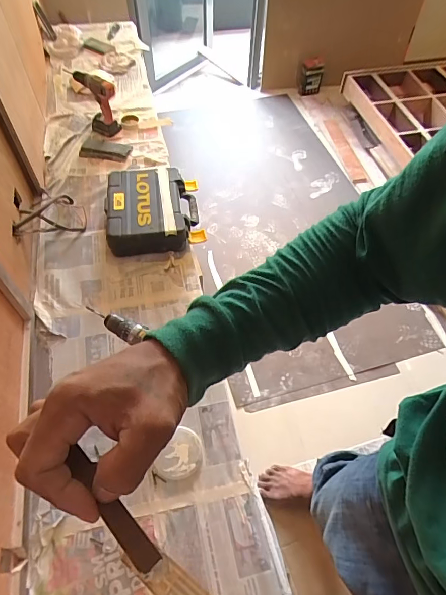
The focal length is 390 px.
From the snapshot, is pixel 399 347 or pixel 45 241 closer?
pixel 45 241

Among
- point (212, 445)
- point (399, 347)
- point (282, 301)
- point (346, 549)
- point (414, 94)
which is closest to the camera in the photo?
point (282, 301)

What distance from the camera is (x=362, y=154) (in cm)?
239.8

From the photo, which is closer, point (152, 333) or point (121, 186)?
point (152, 333)

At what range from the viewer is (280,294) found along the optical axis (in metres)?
0.32

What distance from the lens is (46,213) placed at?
1.30m

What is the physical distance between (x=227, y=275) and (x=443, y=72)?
1.72 meters

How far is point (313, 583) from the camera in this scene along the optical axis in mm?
1026

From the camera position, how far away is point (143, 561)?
9.27 inches

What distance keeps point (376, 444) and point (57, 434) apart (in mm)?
1193

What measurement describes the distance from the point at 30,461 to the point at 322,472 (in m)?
0.69

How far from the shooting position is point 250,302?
317 mm

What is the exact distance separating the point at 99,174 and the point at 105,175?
0.04 m

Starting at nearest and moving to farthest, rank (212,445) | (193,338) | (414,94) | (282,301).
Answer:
1. (193,338)
2. (282,301)
3. (212,445)
4. (414,94)

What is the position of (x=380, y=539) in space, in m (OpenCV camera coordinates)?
(0.191, 0.294, 0.476)

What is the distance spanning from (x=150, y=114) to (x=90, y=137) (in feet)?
0.93

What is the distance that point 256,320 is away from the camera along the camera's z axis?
1.018 feet

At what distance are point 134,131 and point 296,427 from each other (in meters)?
1.47

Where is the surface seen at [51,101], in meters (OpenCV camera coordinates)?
(-0.742, -0.850, 1.687)

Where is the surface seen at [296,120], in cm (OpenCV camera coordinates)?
(48.2, -116.5, 257.4)

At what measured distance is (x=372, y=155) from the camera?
2380mm

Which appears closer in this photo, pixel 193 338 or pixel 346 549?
pixel 193 338

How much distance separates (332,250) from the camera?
0.34m
